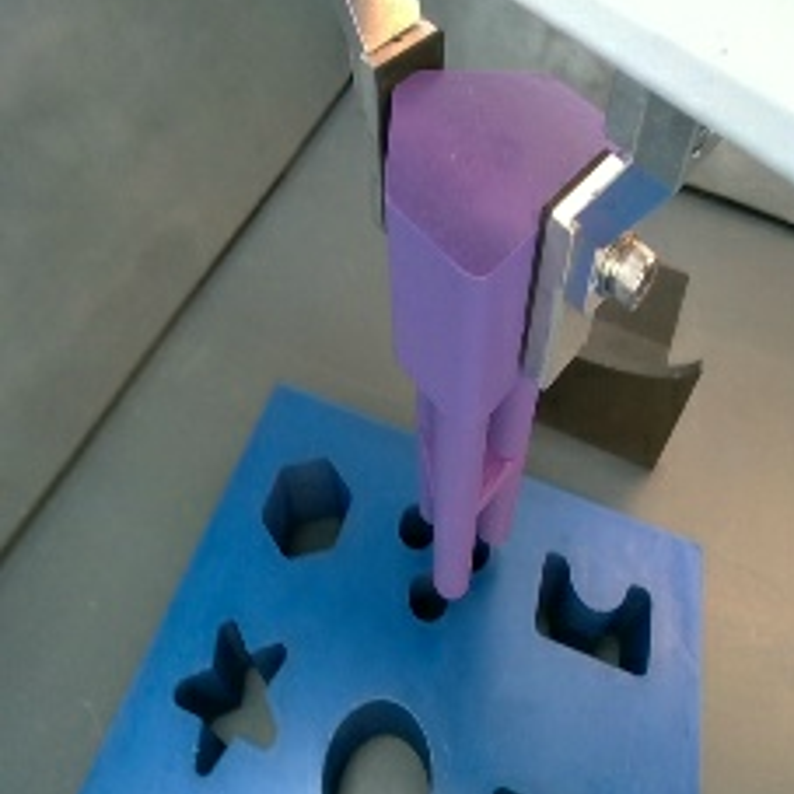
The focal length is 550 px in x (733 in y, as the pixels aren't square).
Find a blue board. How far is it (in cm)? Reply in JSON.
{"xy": [564, 687], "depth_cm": 23.0}
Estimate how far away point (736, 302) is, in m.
0.412
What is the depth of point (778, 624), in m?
0.296
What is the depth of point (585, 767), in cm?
21.5
